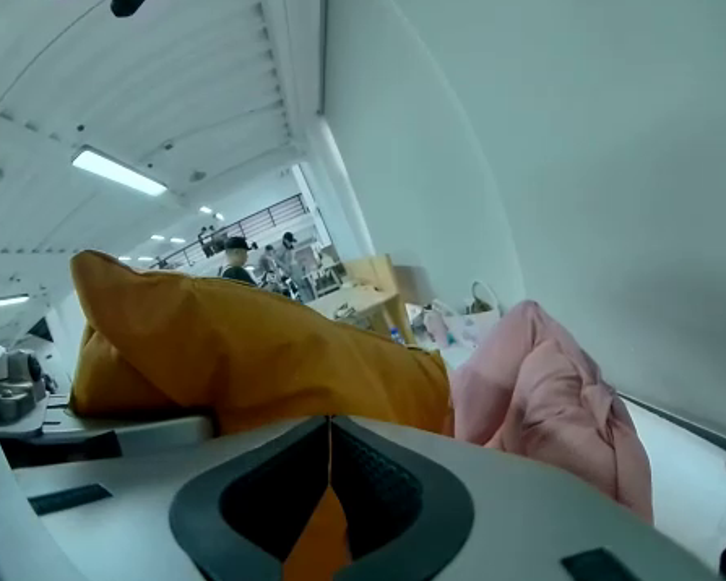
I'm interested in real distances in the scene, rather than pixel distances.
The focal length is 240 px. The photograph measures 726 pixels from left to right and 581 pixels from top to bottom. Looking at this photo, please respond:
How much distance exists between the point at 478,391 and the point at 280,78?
2678 mm

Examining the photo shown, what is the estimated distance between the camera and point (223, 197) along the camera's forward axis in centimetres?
299.2

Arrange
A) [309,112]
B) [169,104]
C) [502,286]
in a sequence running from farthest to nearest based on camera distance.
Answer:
[309,112] > [169,104] > [502,286]

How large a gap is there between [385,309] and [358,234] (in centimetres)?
97.7

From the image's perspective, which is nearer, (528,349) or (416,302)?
(528,349)

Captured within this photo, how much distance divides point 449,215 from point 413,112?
0.490 meters

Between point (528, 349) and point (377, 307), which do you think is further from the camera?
point (377, 307)

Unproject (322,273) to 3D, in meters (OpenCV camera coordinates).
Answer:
(-0.642, -0.272, 3.842)

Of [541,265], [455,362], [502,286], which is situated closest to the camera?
[541,265]

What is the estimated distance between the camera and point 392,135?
121.8 cm

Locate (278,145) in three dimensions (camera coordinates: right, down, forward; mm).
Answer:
(-1122, -2016, 2969)

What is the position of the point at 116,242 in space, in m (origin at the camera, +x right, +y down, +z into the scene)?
(-3.892, -0.803, 2.758)

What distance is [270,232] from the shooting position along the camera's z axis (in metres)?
4.424

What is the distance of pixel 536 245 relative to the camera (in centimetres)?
68.4

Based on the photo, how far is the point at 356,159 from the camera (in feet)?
6.162

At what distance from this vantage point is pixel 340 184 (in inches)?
90.68

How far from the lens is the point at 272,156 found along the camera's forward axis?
298.6cm

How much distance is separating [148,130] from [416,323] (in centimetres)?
280.7

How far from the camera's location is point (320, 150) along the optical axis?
7.393 ft

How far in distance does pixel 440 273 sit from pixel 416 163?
63.5cm

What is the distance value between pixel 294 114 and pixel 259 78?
1.856 ft

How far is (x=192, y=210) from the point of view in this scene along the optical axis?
9.763 feet

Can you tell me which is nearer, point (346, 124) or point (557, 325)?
point (557, 325)
